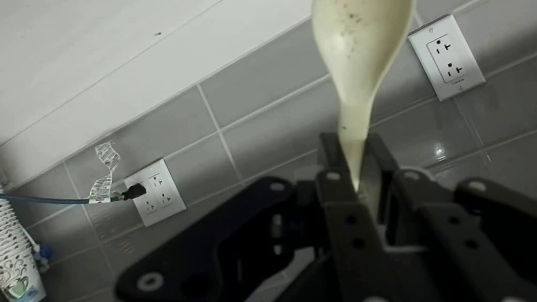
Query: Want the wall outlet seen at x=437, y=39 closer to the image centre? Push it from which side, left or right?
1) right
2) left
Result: 1) right
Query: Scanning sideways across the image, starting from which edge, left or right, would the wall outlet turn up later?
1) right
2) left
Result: 2) left
